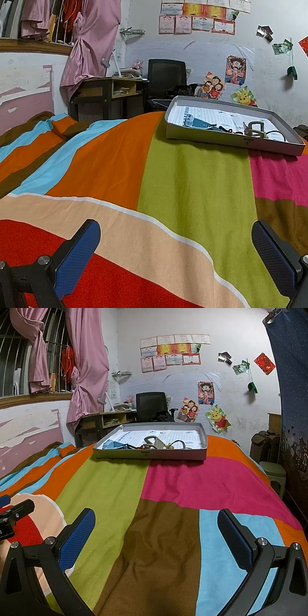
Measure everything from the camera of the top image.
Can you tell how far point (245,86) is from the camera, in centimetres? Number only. 196.5
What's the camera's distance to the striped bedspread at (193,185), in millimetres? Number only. 291
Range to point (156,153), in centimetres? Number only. 35.8
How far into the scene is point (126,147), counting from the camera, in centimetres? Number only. 38.9
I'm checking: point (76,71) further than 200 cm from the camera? No.
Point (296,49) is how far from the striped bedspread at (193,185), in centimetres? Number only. 265.6
